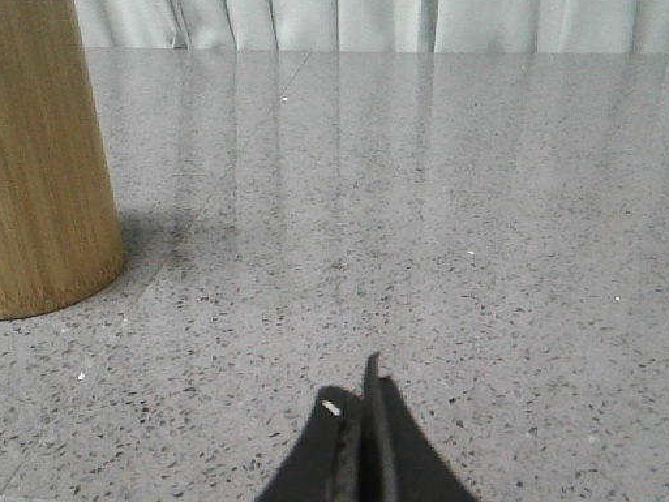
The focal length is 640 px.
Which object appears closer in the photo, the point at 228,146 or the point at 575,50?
the point at 228,146

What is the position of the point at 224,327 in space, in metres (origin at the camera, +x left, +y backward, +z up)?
(0.045, -0.264, -0.032)

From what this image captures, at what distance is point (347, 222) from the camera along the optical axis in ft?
1.147

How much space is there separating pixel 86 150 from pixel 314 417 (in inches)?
8.16

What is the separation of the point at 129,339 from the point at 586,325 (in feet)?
0.606

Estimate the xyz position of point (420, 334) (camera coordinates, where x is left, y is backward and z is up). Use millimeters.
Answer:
(-35, -258, -34)

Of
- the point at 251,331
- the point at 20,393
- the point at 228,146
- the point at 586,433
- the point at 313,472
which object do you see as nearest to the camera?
the point at 313,472

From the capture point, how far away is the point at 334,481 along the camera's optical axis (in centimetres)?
8.1

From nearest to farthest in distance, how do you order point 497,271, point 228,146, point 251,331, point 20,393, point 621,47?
point 20,393 < point 251,331 < point 497,271 < point 228,146 < point 621,47

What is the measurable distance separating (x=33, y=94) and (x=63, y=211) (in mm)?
48

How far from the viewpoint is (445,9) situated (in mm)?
711

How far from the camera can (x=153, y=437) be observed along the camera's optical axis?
21.1cm

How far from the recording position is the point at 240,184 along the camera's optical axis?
40.0 centimetres

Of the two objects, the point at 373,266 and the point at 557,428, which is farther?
the point at 373,266

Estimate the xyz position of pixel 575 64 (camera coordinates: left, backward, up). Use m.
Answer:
(-0.250, -0.666, 0.193)

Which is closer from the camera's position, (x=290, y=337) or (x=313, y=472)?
(x=313, y=472)

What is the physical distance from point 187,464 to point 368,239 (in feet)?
0.535

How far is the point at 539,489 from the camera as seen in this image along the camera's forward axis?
189 mm

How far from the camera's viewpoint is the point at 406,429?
94mm

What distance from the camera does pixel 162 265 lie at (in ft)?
1.020

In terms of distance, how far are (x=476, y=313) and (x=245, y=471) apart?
4.75 inches

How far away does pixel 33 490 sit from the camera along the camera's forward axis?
19.3 centimetres

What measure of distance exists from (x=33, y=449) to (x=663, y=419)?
0.206 meters
